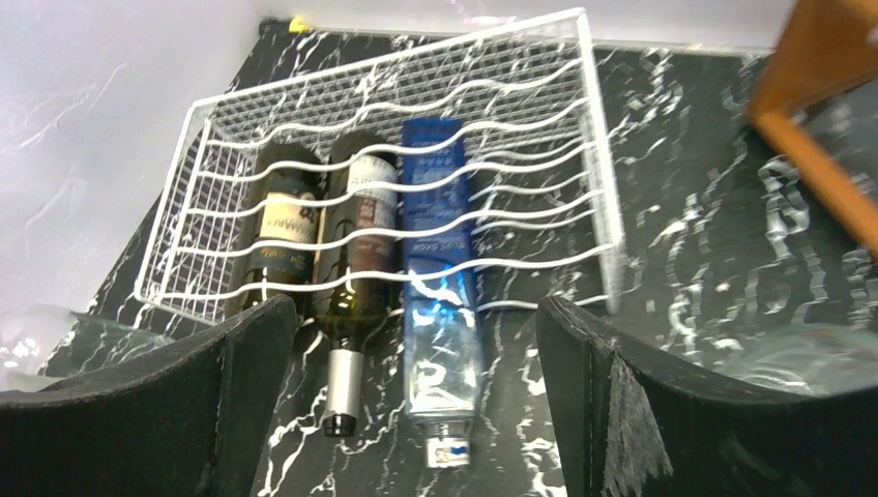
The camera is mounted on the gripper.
From the wrist camera's view, toward which side should the round labelled bottle at (357, 310) be moved to get in line with the gripper? -> right
Which way — right or left — should the gripper move to back off from the blue bottle at (443, 370)? -> left
Picture the gripper moving 300 millimeters forward the way it points: would its fingertips end up past the round labelled bottle at (357, 310)? Write 1 for yes and 0 for no. -> 1
